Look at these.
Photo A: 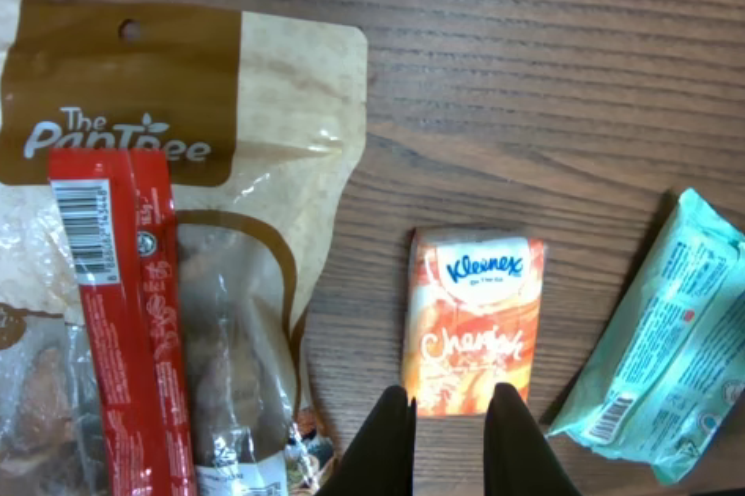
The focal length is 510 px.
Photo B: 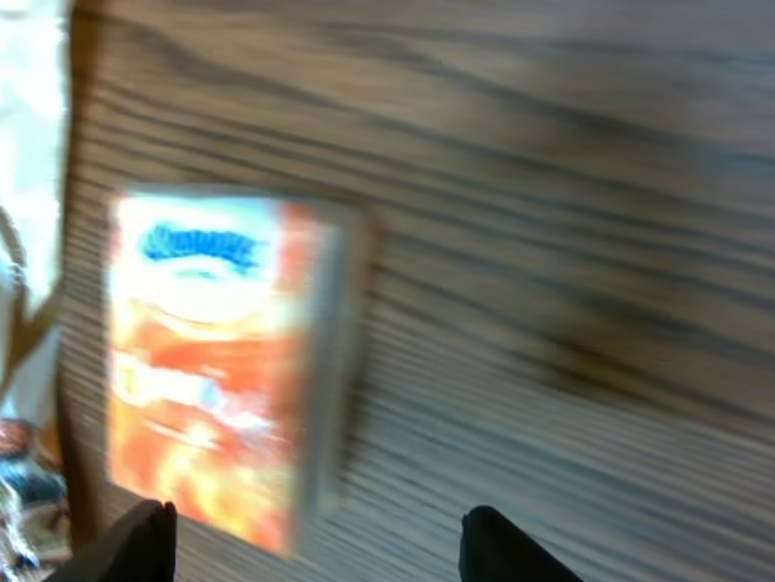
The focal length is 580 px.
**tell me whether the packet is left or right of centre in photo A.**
right

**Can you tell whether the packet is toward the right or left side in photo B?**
left

